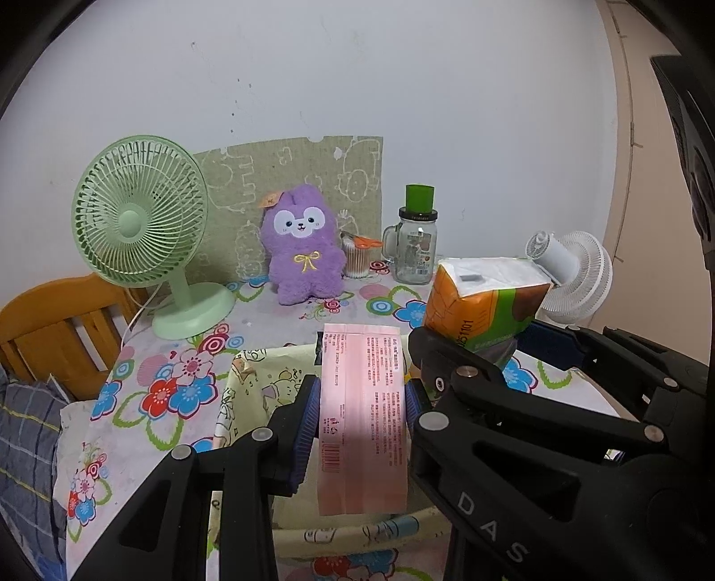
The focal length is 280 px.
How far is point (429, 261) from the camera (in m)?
0.51
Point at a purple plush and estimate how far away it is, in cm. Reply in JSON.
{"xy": [299, 230], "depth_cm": 44.4}
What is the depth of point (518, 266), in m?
0.10
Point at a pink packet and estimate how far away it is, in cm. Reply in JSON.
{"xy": [363, 436], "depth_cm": 10.4}
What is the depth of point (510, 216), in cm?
67.3
